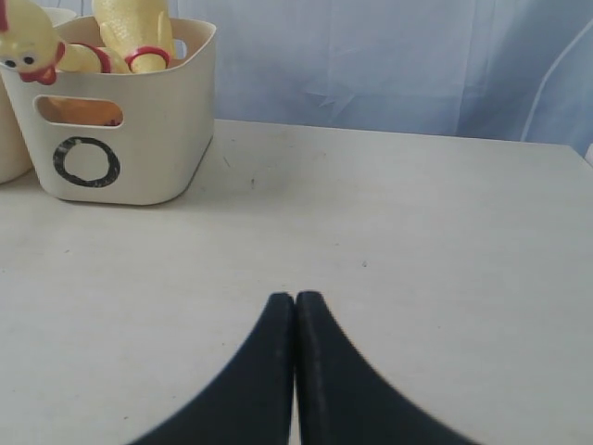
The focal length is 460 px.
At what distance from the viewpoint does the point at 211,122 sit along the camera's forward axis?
1.949 ft

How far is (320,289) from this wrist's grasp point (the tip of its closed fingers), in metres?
0.274

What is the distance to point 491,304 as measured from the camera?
1.267 feet

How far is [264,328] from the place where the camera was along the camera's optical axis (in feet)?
0.312

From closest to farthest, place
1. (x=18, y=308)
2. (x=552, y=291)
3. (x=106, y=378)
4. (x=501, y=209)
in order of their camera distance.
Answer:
(x=106, y=378) → (x=18, y=308) → (x=552, y=291) → (x=501, y=209)

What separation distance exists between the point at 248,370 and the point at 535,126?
817 millimetres

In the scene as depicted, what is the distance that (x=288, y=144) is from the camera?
0.627 metres

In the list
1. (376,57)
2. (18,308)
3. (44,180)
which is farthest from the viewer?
(376,57)

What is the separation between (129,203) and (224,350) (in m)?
0.214

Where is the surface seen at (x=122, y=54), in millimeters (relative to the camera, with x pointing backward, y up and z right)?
(-522, 169, -196)

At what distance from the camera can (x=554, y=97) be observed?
0.740m

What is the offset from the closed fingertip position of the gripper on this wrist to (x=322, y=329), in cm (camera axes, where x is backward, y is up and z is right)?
(2.6, 0.6, 0.6)

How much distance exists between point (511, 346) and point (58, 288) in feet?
1.179

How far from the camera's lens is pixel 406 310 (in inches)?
14.77

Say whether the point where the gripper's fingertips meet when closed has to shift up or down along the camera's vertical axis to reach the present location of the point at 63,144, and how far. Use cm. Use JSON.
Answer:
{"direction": "up", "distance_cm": 8.7}

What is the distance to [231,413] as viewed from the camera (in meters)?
0.066

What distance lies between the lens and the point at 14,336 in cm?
33.1

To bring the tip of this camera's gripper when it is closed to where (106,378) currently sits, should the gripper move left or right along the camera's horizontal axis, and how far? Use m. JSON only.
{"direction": "left", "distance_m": 0.125}

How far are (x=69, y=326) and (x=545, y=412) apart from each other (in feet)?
1.110

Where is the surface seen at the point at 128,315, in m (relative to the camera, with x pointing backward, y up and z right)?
(-0.354, -0.087, -0.128)

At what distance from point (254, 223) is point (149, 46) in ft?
0.782

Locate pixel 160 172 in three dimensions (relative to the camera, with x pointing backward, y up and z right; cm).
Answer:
(-46.1, 3.1, -13.5)

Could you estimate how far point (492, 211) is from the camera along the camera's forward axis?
1.663ft

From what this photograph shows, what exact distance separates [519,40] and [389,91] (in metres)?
0.203

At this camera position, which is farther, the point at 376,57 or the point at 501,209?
the point at 376,57

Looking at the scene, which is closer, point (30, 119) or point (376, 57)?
point (30, 119)

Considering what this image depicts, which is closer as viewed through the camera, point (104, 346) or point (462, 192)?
point (104, 346)
